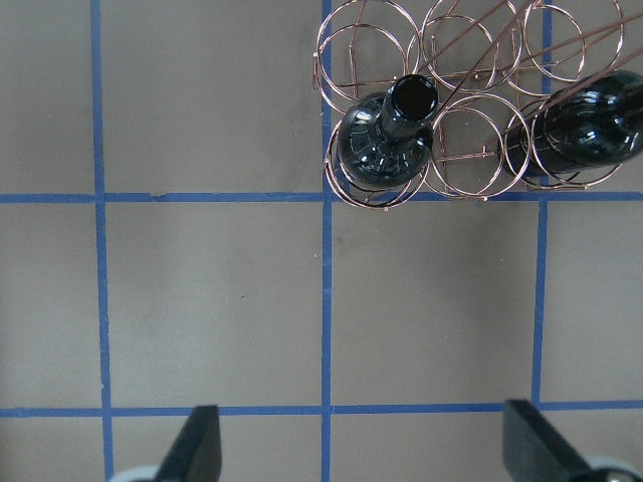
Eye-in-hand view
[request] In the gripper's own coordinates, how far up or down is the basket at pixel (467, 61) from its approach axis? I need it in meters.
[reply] Up: 0.218 m
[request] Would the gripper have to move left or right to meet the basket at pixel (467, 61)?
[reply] Right
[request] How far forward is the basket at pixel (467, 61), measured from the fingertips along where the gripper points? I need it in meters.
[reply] About 0.357 m
